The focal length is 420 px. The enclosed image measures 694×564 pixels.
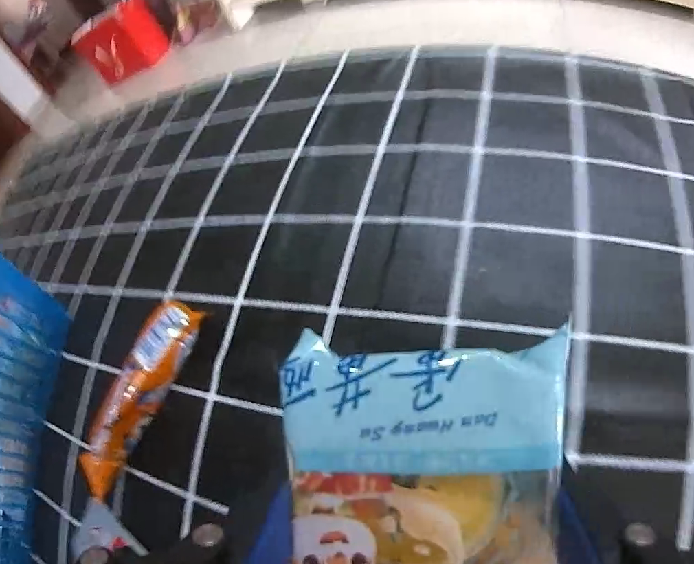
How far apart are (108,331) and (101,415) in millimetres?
66

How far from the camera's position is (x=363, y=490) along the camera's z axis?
0.088 meters

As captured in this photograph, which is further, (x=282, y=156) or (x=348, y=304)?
(x=282, y=156)

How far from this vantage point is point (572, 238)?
15.6 cm

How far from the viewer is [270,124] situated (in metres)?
0.253

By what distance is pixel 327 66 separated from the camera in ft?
0.879

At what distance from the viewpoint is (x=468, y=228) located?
17.3 cm

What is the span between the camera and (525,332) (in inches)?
5.69

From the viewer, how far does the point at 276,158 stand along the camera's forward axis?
23.3 cm

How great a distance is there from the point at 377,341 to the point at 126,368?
0.383 ft

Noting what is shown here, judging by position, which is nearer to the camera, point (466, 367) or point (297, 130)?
point (466, 367)

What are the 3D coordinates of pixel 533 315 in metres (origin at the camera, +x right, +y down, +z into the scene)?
(0.069, 0.012, 0.146)

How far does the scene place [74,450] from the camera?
193 mm

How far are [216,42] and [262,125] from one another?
1.526 m

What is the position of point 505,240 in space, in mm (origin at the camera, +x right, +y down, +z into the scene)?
(64, -18, 164)

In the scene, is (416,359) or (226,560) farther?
(416,359)

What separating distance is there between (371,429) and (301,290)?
0.325 ft

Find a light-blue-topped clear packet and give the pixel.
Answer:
(422, 426)
